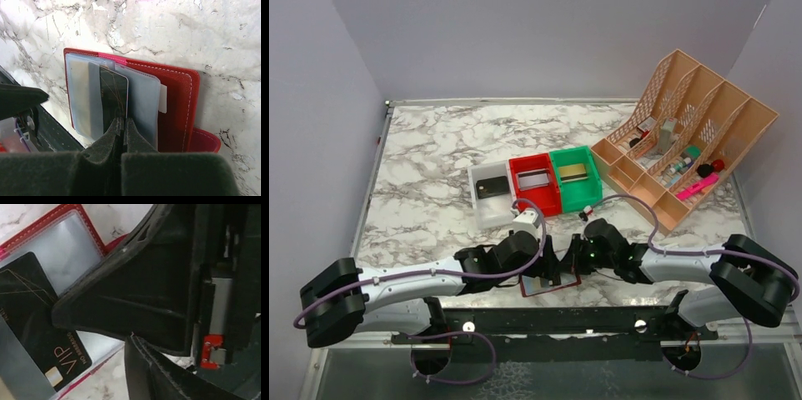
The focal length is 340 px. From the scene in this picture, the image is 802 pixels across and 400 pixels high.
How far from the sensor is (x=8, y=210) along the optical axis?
0.197 meters

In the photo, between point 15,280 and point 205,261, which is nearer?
point 205,261

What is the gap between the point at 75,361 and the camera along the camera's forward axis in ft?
0.717

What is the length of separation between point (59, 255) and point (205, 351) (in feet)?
0.341

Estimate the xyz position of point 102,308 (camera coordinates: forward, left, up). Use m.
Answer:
(0.184, 0.015, -0.004)

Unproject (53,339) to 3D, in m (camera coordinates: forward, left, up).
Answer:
(0.206, 0.048, -0.024)

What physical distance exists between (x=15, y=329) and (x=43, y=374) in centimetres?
3.4

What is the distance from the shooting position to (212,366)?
168 millimetres

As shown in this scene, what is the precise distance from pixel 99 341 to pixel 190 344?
2.95 inches

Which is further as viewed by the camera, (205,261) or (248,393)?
(248,393)

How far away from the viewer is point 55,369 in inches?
8.25

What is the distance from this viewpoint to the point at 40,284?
19.9cm

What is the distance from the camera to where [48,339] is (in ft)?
0.671

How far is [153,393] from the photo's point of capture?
0.103 meters

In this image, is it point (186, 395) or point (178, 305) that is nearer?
point (186, 395)

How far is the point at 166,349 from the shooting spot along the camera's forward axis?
17.8 cm

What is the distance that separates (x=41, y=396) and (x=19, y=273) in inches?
3.06

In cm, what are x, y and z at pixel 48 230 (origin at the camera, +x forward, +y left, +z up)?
(20.6, 5.1, 4.4)

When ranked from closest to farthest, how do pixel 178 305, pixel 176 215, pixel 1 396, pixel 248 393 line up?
pixel 176 215 < pixel 178 305 < pixel 1 396 < pixel 248 393

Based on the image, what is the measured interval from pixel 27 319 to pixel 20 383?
4.0cm

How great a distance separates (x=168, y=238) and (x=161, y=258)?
12mm

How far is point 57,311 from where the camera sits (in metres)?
0.193

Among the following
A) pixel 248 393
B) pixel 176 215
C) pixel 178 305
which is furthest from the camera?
pixel 248 393
